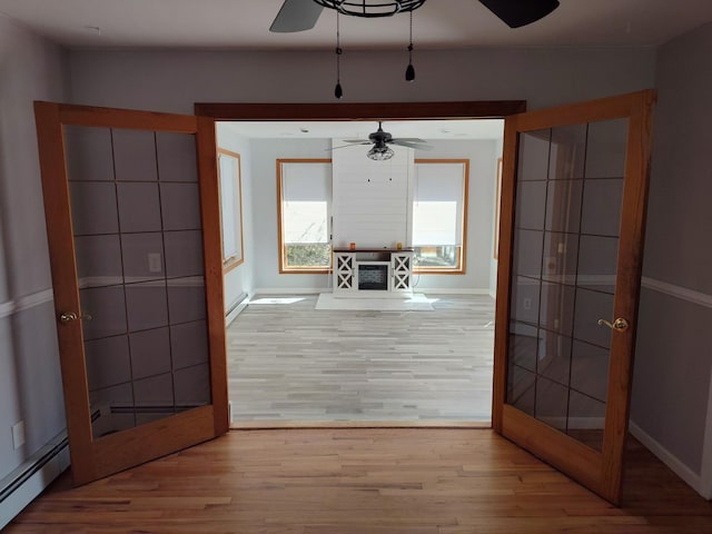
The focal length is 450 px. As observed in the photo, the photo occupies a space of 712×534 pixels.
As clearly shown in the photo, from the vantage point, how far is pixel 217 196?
107 inches

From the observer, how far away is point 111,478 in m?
2.54

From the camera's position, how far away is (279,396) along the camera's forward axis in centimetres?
366

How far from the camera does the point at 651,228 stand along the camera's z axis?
279 centimetres

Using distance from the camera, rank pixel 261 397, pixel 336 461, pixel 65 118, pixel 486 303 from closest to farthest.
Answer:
1. pixel 65 118
2. pixel 336 461
3. pixel 261 397
4. pixel 486 303

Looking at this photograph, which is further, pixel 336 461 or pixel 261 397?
pixel 261 397

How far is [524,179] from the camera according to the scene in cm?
275

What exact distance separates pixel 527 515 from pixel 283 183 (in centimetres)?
606

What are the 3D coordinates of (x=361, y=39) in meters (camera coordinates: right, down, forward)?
(0.03, -1.29, 2.55)

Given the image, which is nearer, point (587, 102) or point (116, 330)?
point (587, 102)

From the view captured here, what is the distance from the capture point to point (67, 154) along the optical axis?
248cm

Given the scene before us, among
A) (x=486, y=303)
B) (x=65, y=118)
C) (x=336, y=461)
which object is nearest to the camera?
(x=65, y=118)

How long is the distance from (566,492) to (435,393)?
1406 mm

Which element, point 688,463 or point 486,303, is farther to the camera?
point 486,303

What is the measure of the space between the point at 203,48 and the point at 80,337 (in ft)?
5.91

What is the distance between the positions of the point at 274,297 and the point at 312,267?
2.68ft

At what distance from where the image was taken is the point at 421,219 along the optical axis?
7.43 m

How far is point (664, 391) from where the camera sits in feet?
8.85

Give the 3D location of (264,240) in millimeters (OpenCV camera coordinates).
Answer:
(-1522, -434, 7461)

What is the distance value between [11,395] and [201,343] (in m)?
1.00

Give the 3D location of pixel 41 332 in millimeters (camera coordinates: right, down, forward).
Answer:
(-1766, 366, 2527)

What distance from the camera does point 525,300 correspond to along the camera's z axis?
9.43 feet

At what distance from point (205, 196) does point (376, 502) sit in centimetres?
195
